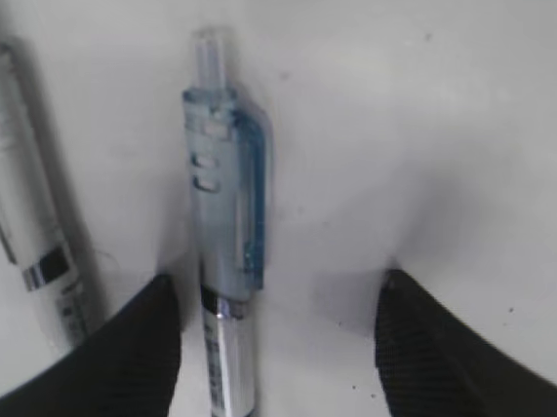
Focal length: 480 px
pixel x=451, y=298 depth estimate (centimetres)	12.0
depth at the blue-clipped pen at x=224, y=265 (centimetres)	10.6
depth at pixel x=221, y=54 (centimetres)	9.4
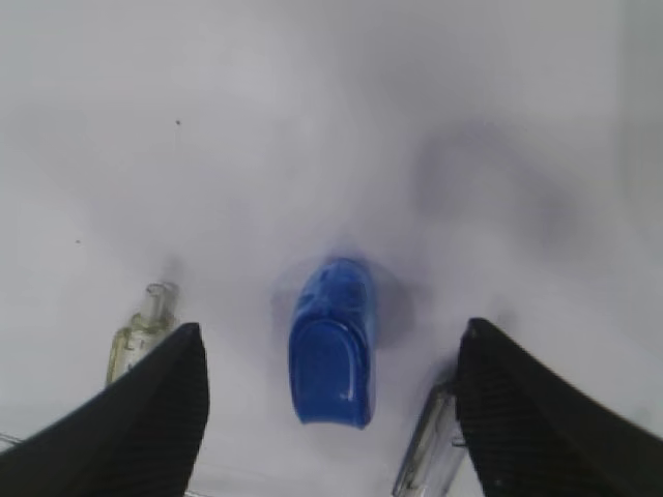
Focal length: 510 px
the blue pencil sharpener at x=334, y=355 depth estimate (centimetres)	11.4
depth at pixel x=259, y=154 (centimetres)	13.9
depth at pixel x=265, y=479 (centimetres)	16.8
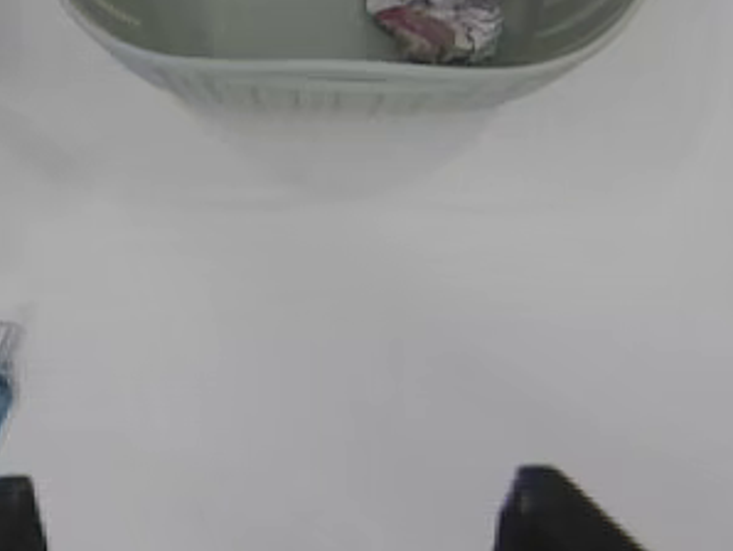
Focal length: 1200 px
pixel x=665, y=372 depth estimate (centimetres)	37.2
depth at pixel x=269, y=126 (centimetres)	37.4
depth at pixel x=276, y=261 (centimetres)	37.0
